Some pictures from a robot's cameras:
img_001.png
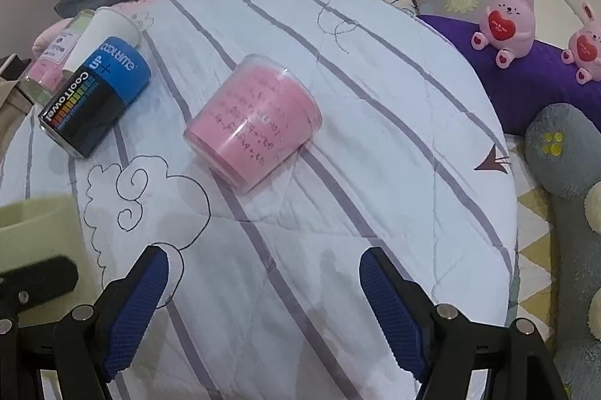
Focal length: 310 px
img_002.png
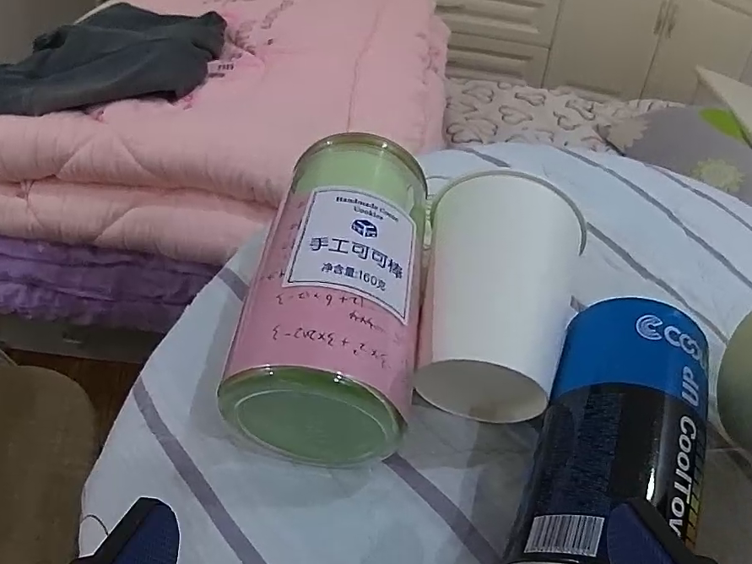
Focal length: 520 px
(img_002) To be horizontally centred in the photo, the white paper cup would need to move left.
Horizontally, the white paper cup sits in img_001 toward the left.
